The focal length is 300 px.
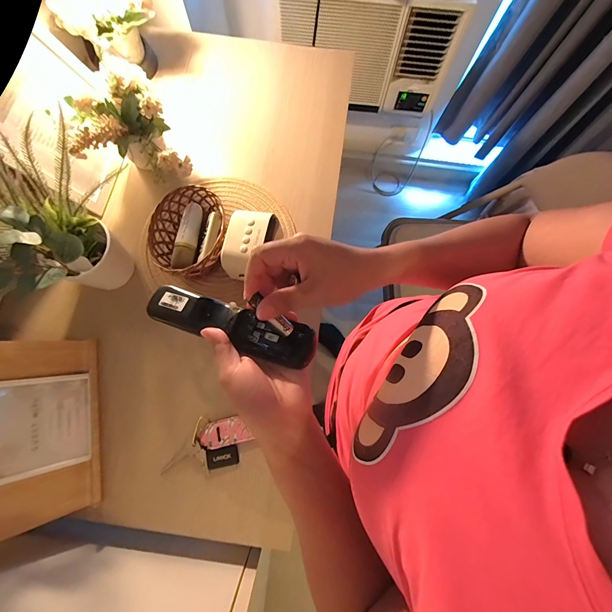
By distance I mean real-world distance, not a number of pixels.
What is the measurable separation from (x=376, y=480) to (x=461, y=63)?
1241 millimetres

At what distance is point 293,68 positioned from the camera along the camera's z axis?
656 mm

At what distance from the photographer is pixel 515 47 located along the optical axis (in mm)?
909

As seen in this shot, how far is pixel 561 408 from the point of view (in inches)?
6.42

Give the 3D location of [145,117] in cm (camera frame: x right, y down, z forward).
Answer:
(-26.6, -31.1, 49.8)

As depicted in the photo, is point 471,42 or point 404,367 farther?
point 471,42

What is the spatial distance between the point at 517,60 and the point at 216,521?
1.464 m

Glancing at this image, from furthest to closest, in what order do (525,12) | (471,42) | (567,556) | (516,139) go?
(516,139), (471,42), (525,12), (567,556)

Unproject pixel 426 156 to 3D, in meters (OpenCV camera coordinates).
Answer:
(0.513, -0.638, 1.289)

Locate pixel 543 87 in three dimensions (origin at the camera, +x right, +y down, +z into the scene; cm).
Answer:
(83.3, -76.5, 105.8)

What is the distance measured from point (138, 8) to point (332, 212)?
1.671ft

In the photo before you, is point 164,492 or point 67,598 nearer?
point 67,598

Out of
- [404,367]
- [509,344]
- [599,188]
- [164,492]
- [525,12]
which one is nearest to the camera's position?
[509,344]

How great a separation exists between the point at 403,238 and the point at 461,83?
0.606 m

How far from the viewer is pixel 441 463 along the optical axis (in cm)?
18.3

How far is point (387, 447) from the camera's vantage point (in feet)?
0.698

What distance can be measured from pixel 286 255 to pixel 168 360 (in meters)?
0.387

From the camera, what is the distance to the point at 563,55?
94.4cm

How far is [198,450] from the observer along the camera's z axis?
479mm

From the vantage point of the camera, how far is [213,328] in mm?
284

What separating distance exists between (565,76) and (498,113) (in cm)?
19.7

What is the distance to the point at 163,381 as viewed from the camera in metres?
0.524

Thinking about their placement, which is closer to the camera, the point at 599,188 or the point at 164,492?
the point at 164,492
